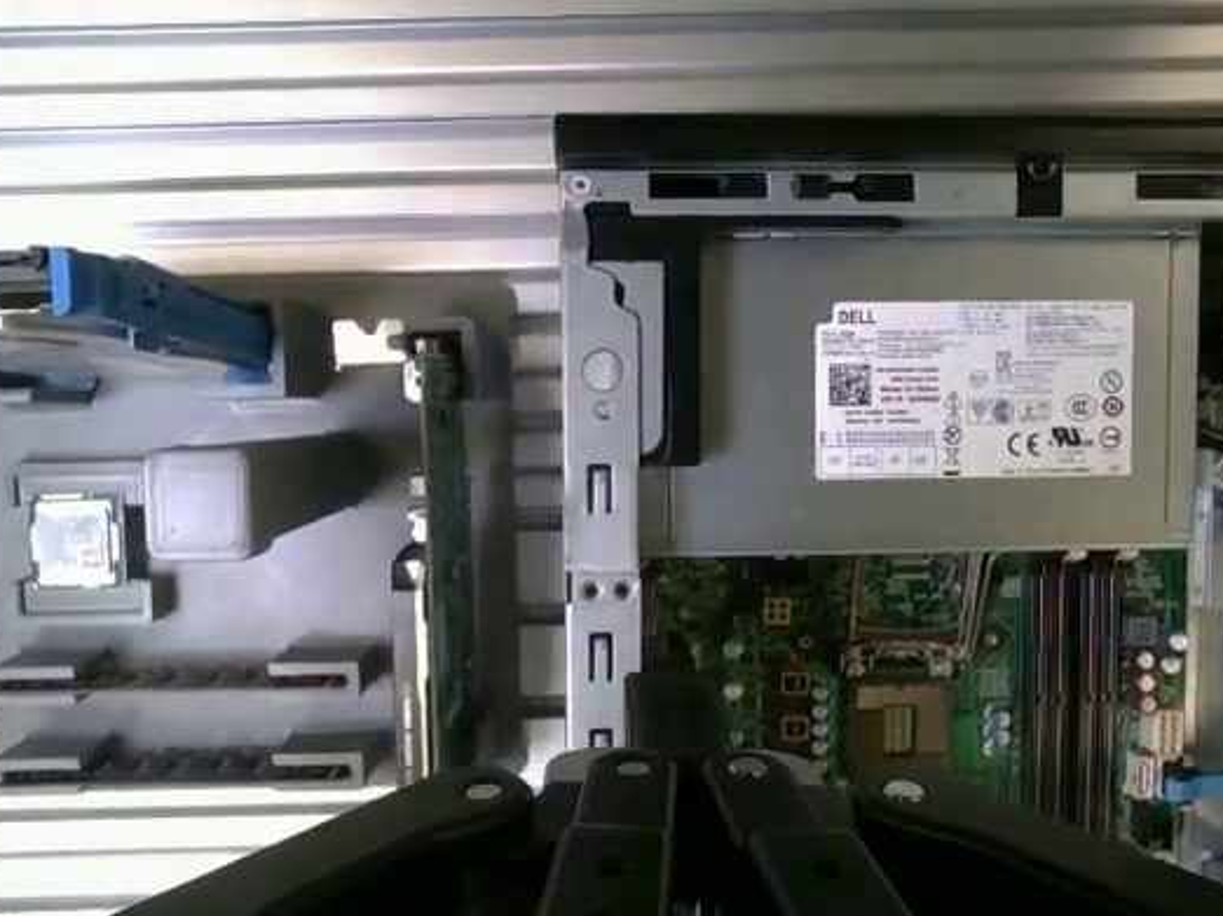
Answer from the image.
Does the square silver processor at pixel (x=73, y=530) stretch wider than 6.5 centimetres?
No.

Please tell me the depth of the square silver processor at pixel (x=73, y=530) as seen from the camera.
Approximately 35.8 centimetres.

